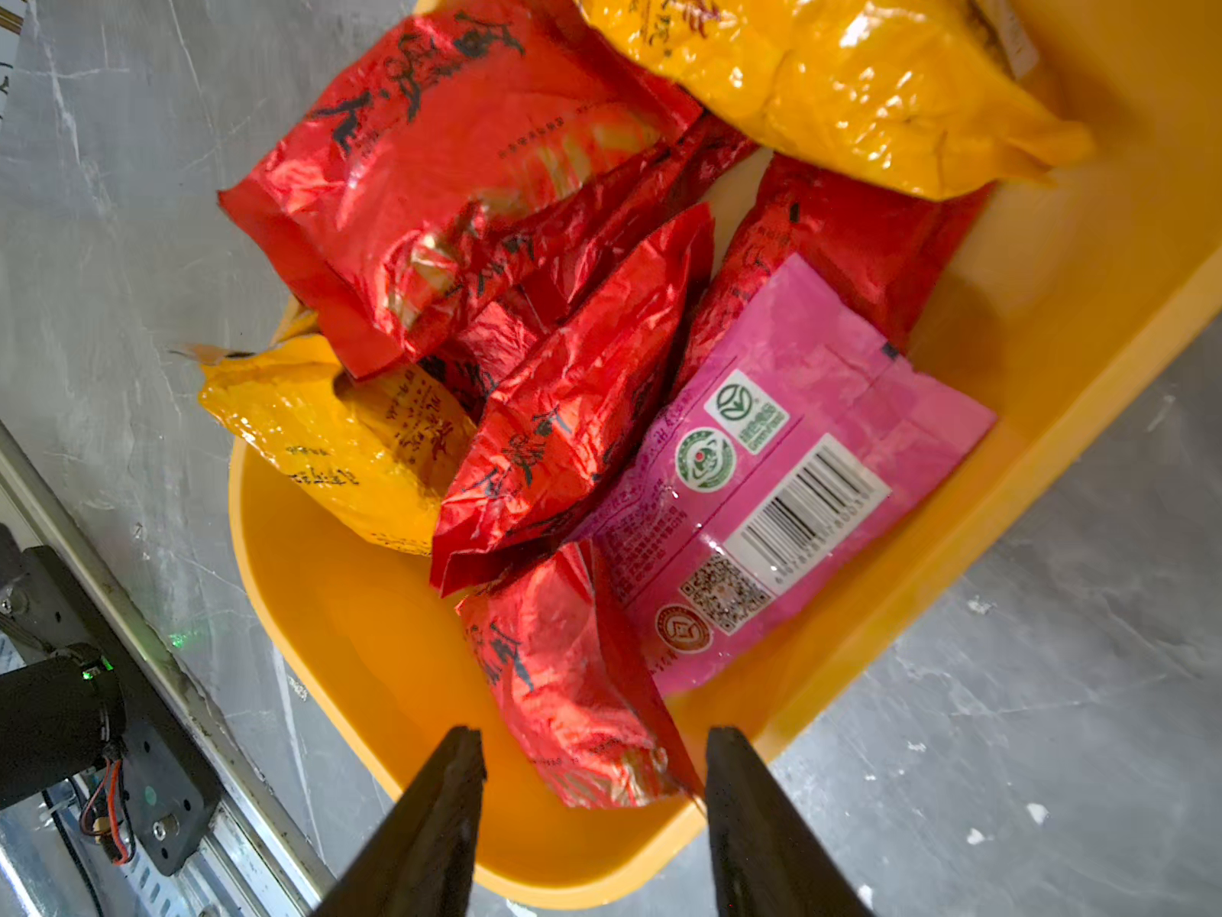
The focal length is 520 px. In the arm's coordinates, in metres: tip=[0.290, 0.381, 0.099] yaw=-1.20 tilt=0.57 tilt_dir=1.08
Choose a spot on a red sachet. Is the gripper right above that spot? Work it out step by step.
Red sachet: pixel (551, 638)
Where the gripper would land: (607, 721)
Gap right in the image ≈ -0.013 m
Gap up in the image ≈ 0.014 m
Image right, in the arm's axes = (cos(yaw), sin(yaw)) = (cos(-1.20), sin(-1.20)) = (0.362, -0.932)
Image up, in the arm's axes = (-sin(yaw), cos(yaw)) = (0.932, 0.362)
Move = gap right × image right + gap up × image up = -0.013 × (0.362, -0.932) + 0.014 × (0.932, 0.362) = (0.008, 0.017) m
Target = tip + move = (0.290, 0.381) + (0.008, 0.017) = (0.298, 0.398) m
Length of the move = √(0.008² + 0.017²) = 0.019 m
Lined up (within 0.02 m)? 0.019 < 0.02, so yes
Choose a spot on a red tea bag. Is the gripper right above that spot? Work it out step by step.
Red tea bag: pixel (413, 196)
Where the gripper would land: (607, 721)
Gap right in the image ≈ -0.042 m
Gap up in the image ≈ 0.102 m
Image right, in the arm's axes = (cos(yaw), sin(yaw)) = (cos(-1.20), sin(-1.20)) = (0.362, -0.932)
Image up, in the arm's axes = (-sin(yaw), cos(yaw)) = (0.932, 0.362)
Move = gap right × image right + gap up × image up = -0.042 × (0.362, -0.932) + 0.102 × (0.932, 0.362) = (0.080, 0.076) m
Target = tip + move = (0.290, 0.381) + (0.080, 0.076) = (0.370, 0.457) m
Length of the move = √(0.080² + 0.076²) = 0.110 m
Lined up (within 0.02 m)? 0.110 ≥ 0.02, so no
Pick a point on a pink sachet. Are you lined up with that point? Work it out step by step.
Pink sachet: pixel (806, 437)
Where the gripper would land: (607, 721)
Gap right in the image ≈ 0.037 m
Gap up in the image ≈ 0.056 m
Image right, in the arm's axes = (cos(yaw), sin(yaw)) = (cos(-1.20), sin(-1.20)) = (0.362, -0.932)
Image up, in the arm's axes = (-sin(yaw), cos(yaw)) = (0.932, 0.362)
Move = gap right × image right + gap up × image up = 0.037 × (0.362, -0.932) + 0.056 × (0.932, 0.362) = (0.066, -0.014) m
Target = tip + move = (0.290, 0.381) + (0.066, -0.014) = (0.356, 0.367) m
Length of the move = √(0.066² + (-0.014)²) = 0.067 m
Lined up (within 0.02 m)? 0.067 ≥ 0.02, so no
